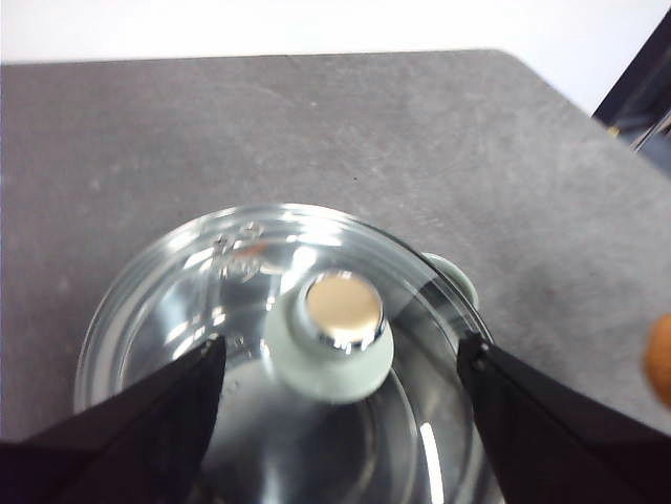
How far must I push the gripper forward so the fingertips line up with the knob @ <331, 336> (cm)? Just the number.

8.1

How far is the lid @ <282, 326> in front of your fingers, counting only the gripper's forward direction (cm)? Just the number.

10.4

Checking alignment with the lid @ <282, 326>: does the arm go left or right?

left

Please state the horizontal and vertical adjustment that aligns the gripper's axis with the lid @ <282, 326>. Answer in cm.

3.2 to the left and 5.1 down

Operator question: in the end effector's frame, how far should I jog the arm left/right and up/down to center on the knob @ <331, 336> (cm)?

0.5 to the left and 4.4 down

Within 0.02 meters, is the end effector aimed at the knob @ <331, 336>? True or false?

false

